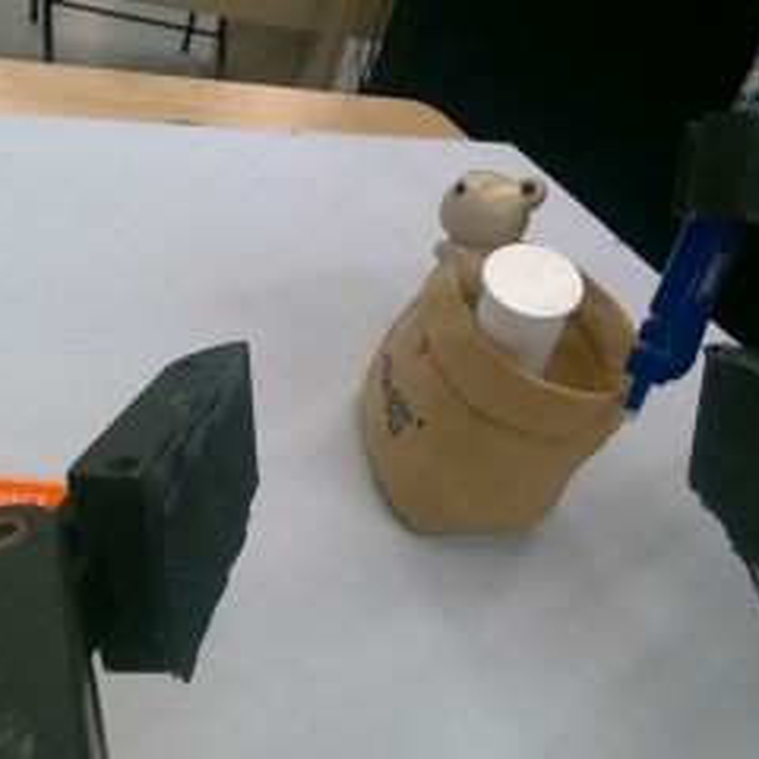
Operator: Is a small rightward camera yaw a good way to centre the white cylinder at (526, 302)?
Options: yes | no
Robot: yes
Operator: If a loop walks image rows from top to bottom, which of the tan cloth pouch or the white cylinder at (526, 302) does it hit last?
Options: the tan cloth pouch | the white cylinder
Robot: the tan cloth pouch
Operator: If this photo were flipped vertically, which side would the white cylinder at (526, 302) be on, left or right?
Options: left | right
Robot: right
